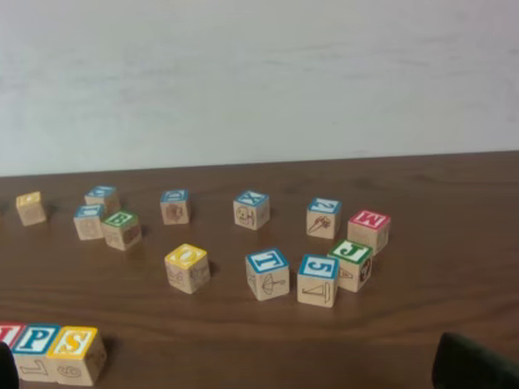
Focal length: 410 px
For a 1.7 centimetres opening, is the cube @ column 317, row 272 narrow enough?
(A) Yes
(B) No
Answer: (B) No
